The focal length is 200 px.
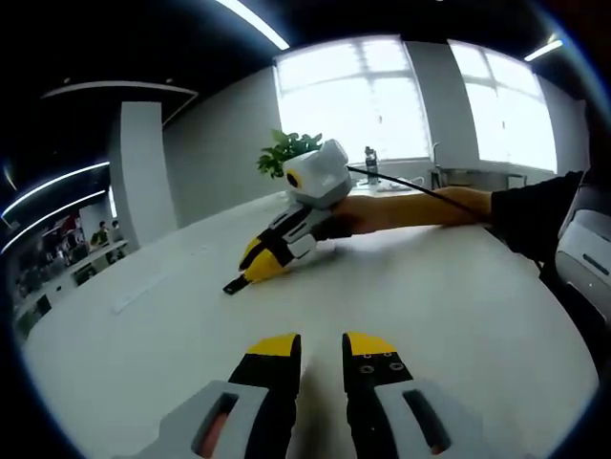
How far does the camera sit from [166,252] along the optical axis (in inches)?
19.23

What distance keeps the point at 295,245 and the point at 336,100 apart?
253.8cm

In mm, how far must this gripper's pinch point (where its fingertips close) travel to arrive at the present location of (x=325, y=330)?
42

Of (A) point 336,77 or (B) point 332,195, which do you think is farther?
(A) point 336,77

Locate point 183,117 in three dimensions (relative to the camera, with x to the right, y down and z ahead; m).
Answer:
(-2.362, -2.227, 2.593)

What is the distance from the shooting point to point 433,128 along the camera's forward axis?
1.76m

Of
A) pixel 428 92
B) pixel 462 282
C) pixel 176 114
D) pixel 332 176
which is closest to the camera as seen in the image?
pixel 462 282

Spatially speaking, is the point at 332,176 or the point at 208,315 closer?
the point at 208,315

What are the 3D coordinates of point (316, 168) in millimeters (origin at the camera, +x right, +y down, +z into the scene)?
(3, -88, 238)

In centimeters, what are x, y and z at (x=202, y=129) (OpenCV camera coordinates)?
(-181.5, -180.2, 257.8)

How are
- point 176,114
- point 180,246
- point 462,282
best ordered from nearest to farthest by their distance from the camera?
point 462,282 < point 180,246 < point 176,114

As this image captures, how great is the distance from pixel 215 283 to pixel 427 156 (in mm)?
2511

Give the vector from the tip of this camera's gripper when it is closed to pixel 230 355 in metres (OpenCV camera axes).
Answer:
(-0.066, 0.044, 0.013)

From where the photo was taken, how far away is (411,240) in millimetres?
293

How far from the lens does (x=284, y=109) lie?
2267mm

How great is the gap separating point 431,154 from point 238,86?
9.282ft

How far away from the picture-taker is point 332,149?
0.23m

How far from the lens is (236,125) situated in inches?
95.94

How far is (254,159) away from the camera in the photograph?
254.2cm

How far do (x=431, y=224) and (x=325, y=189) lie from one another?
0.19 metres

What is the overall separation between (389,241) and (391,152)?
87.84 inches

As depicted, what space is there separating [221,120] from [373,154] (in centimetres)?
255.9

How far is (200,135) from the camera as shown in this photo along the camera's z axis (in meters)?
2.62

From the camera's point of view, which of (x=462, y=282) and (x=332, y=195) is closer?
(x=462, y=282)

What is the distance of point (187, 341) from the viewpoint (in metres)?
0.15

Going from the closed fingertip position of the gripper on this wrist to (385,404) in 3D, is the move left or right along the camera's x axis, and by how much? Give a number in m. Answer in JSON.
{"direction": "right", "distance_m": 0.025}

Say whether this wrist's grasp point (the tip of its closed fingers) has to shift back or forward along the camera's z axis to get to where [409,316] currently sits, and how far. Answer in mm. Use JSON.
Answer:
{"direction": "forward", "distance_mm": 25}
